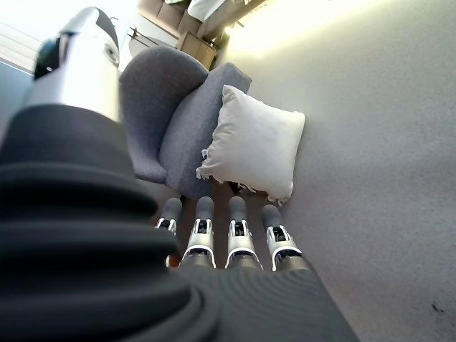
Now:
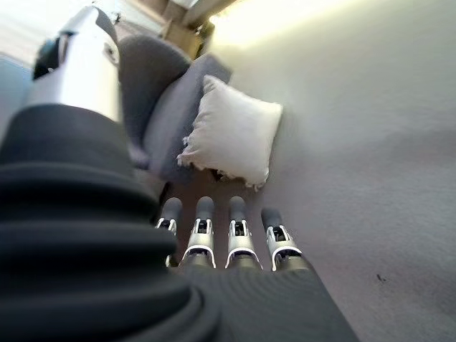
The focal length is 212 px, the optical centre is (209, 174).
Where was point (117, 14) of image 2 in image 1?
[134, 30]
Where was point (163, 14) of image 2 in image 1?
[178, 28]
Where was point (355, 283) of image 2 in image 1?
[404, 314]
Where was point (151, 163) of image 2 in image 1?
[168, 176]
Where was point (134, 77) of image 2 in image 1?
[151, 89]
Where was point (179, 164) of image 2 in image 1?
[198, 177]
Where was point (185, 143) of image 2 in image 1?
[204, 156]
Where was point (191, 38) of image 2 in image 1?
[205, 50]
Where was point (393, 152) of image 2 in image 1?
[441, 163]
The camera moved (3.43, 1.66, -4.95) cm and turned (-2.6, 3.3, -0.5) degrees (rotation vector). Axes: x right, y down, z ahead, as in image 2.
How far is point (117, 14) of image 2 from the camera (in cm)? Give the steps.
Match in image 1: (134, 30)
Lens distortion: small
Without the rotation = (134, 30) rotated by (2.6, -3.3, 0.5) degrees = (119, 11)
Shift in y = 11 − 14 = -3 px, too small to triangulate
Depth by eye ≈ 217.3 cm
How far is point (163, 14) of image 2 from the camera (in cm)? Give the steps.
Match in image 1: (178, 28)
Lens distortion: small
Without the rotation = (178, 28) rotated by (2.6, -3.3, 0.5) degrees = (166, 11)
Shift in x = 166 − 163 = 3 px, too small to triangulate
Depth by eye ≈ 231.6 cm
